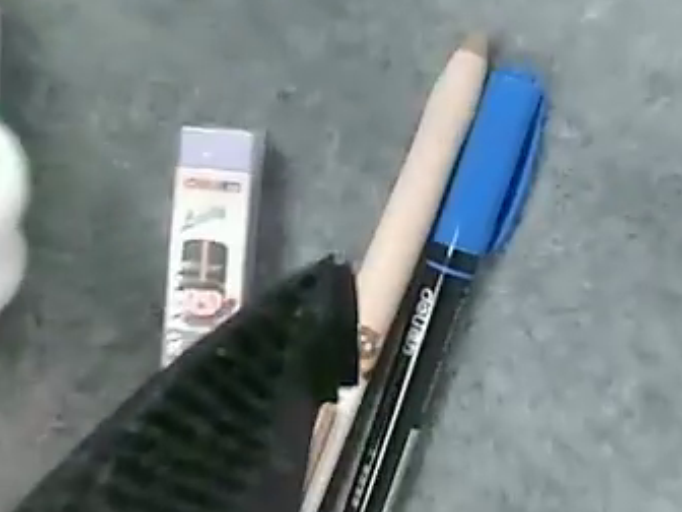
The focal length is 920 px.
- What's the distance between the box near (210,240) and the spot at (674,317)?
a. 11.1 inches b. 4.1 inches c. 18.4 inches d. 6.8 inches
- b. 4.1 inches
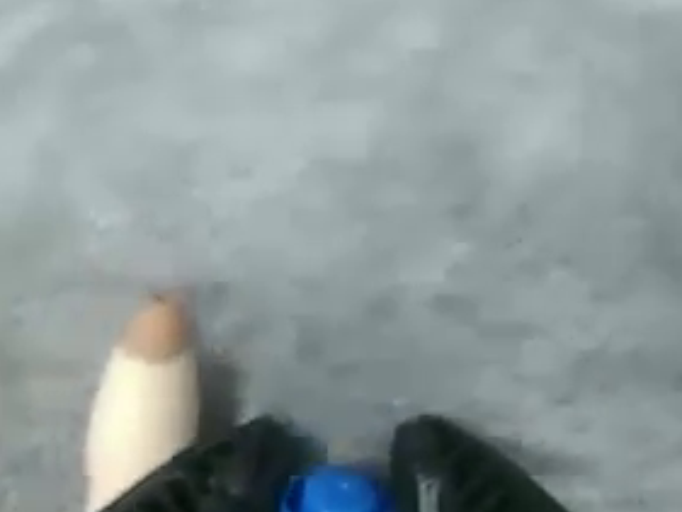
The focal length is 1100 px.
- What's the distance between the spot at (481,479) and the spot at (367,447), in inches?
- 0.6 inches
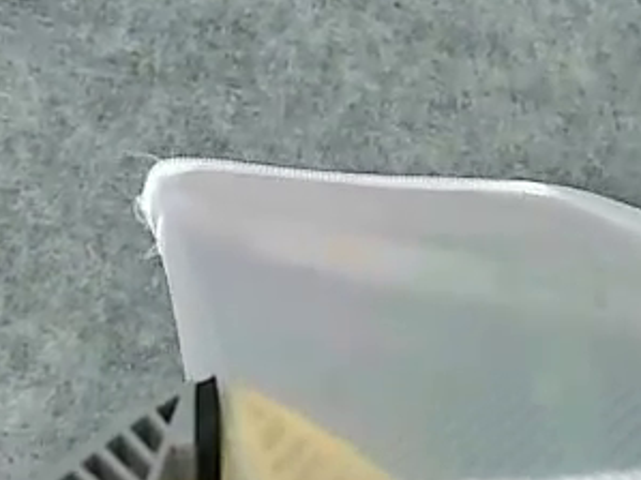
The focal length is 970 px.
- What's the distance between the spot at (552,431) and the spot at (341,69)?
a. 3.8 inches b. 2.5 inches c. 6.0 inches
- c. 6.0 inches
